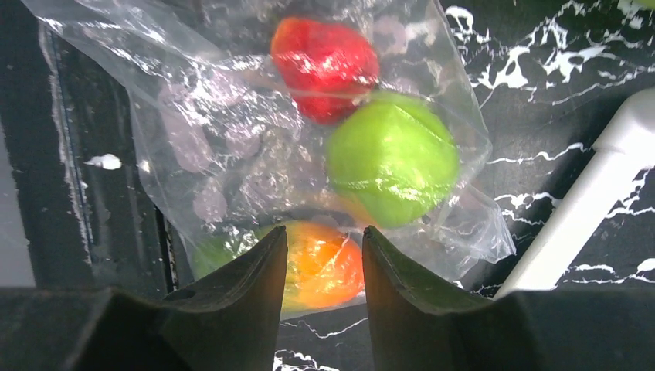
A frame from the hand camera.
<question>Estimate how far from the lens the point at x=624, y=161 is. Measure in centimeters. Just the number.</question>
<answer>20.7</answer>
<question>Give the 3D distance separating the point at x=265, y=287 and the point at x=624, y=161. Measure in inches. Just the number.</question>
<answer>9.3</answer>
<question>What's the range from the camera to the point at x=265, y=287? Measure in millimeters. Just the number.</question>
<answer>92</answer>
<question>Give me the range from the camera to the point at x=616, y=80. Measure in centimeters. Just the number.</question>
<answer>22.6</answer>
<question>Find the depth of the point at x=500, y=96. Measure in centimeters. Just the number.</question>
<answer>23.5</answer>
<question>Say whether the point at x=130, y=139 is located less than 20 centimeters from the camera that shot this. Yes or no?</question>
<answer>No.</answer>
